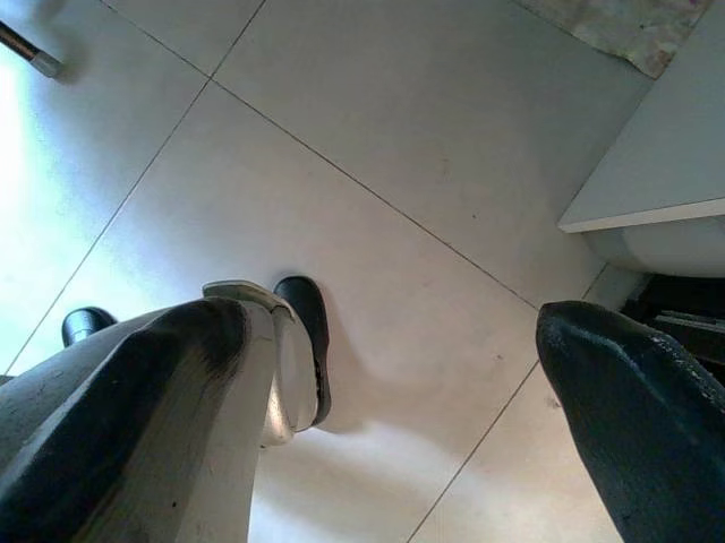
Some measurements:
1. Estimate depth: the spot at <559, 32>. A rough figure will do.
58 cm
2. Please verify whether the lens is less than 20 cm from the spot at <664, 413>. Write 1 for yes and 0 for no.
1
3. What depth does the camera see the spot at <540, 261> at? A rough figure will do.
60 cm
4. Less than 40 cm from the camera: is that where the spot at <364, 273> is? Write 1 for yes and 0 for no.
0
